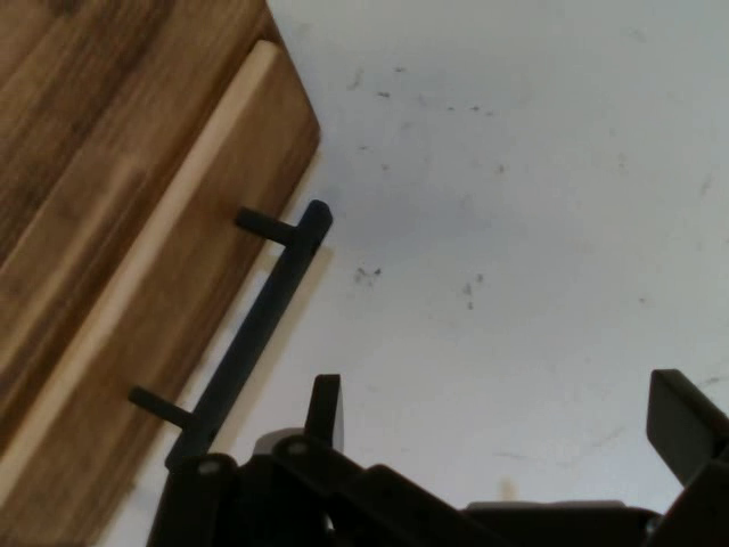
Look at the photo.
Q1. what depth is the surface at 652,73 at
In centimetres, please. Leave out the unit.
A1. 48.9

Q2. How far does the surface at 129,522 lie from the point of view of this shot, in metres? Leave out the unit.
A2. 0.441

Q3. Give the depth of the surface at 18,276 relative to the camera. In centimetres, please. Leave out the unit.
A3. 36.2

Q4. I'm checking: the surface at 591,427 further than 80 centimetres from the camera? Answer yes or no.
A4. No.

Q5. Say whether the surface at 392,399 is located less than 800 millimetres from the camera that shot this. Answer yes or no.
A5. Yes.

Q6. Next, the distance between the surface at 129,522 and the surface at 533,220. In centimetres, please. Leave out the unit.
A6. 32.8

